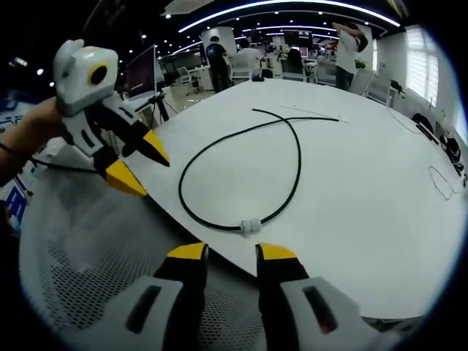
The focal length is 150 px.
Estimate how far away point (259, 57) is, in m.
2.394
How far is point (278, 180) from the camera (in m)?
0.301
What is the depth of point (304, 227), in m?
0.222
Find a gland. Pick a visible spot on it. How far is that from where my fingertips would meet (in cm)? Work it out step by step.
Where the fingertips would meet: at (238, 247), depth ≈ 12.5 cm
Gland: at (249, 225), depth ≈ 23.1 cm
Ahead = object depth − fingertip depth = 23.1 − 12.5 = 10.6 cm
Right of the fingertips ≈ 2.1 cm
Down from the fingertips ≈ 1.4 cm
Distance = √(ahead² + right² + down²) = √(10.6² + 2.1² + 1.4²) = 10.9 cm
